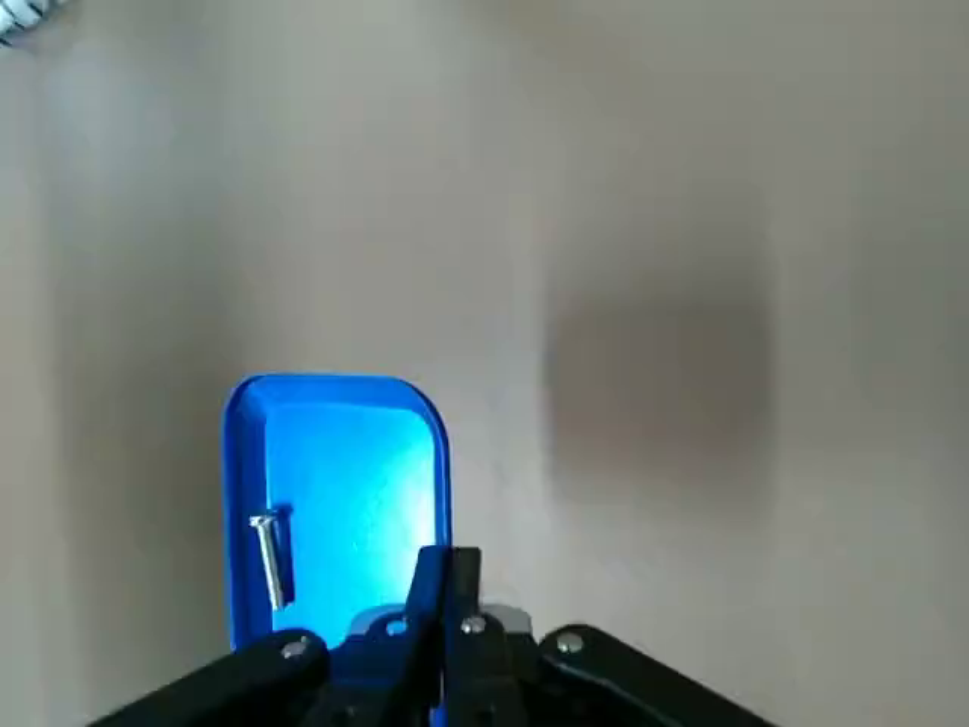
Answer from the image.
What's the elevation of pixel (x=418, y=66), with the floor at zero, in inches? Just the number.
0.0
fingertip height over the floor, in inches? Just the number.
4.4
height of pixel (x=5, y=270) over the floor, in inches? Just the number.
0.8
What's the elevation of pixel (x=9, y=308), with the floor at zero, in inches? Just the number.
0.8
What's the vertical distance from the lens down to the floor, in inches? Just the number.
9.3
